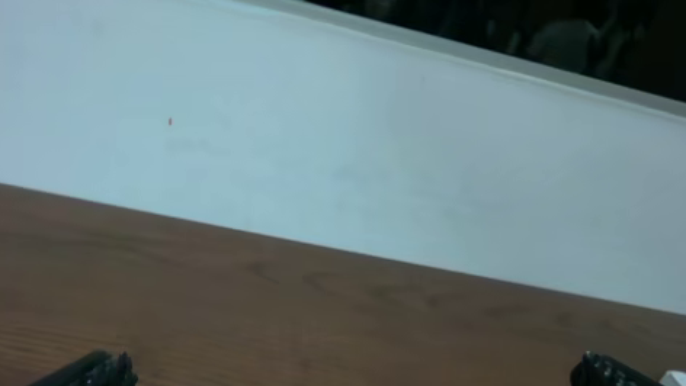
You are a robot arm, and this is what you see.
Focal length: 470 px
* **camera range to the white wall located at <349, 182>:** 77.7 centimetres
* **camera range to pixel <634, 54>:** 81.6 centimetres
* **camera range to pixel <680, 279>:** 87.7 centimetres
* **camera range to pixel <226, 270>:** 70.3 centimetres
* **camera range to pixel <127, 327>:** 56.2 centimetres
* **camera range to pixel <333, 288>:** 72.7 centimetres
